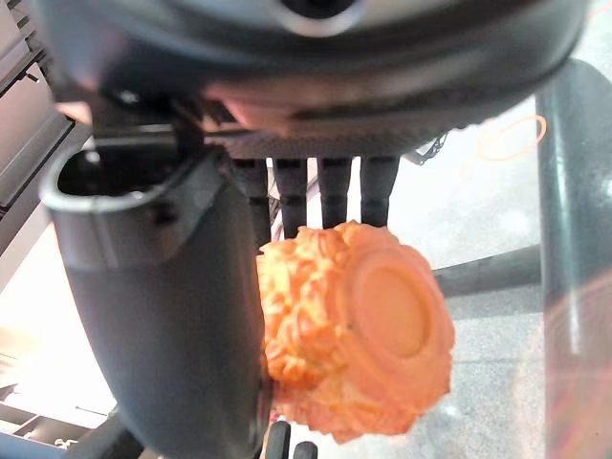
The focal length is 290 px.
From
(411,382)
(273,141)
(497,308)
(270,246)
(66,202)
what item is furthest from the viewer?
(497,308)

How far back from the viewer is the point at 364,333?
0.276 ft

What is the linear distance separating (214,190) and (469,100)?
1.86 inches

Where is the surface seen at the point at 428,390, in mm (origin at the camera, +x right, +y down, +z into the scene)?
(38, 48, 90)

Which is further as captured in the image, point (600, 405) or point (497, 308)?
point (497, 308)

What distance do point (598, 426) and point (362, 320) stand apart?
0.130m

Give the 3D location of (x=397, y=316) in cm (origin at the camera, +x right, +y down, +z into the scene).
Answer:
(2.9, 2.6, 9.2)

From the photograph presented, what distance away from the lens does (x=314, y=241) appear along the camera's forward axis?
100mm

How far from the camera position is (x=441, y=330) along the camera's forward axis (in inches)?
3.88

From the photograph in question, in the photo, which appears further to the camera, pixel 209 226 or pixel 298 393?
pixel 298 393

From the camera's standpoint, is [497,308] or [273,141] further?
[497,308]

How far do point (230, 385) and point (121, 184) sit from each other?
0.141 ft

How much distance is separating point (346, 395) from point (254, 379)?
0.096 ft

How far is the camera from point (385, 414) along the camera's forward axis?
0.272ft

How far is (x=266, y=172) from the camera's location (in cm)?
11.2

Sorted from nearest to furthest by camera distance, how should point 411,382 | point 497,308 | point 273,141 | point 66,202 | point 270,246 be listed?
point 66,202 < point 273,141 < point 411,382 < point 270,246 < point 497,308

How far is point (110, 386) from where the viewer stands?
51 mm

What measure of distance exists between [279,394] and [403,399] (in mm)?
36

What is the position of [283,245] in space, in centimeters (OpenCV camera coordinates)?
(-0.9, 0.3, 10.6)

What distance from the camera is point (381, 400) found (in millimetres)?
82

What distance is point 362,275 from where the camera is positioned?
92mm

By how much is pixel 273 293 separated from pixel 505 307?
1.827 feet

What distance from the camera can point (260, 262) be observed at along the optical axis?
0.340ft
